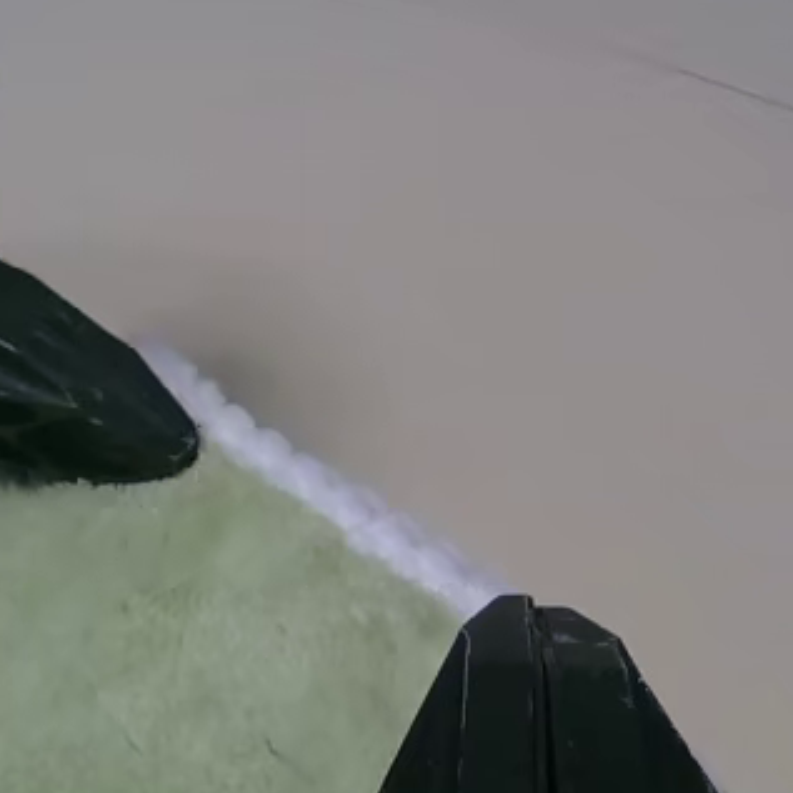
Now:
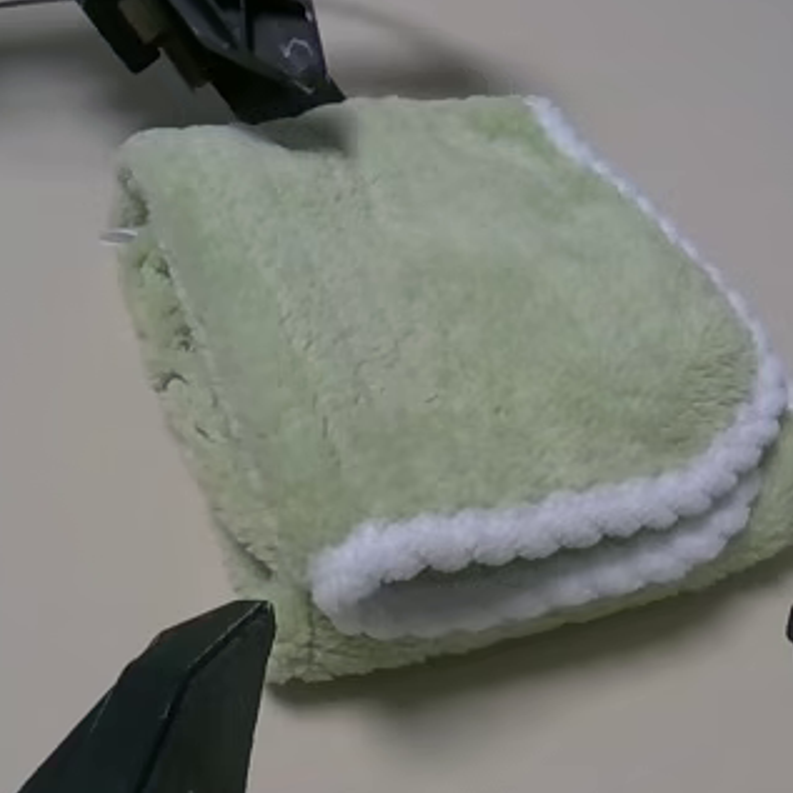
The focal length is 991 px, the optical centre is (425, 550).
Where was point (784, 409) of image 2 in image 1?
moved
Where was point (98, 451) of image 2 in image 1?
out of view
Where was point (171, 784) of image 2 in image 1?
on the gripper
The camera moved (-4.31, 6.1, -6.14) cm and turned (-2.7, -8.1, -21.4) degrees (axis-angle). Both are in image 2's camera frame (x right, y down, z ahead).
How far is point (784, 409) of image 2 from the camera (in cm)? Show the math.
Match in image 1: it moved, so can't triangulate
Depth by eye ≈ 19.8 cm
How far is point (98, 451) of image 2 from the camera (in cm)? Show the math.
Match in image 1: out of view, so can't triangulate
Depth by eye ≈ 20.9 cm
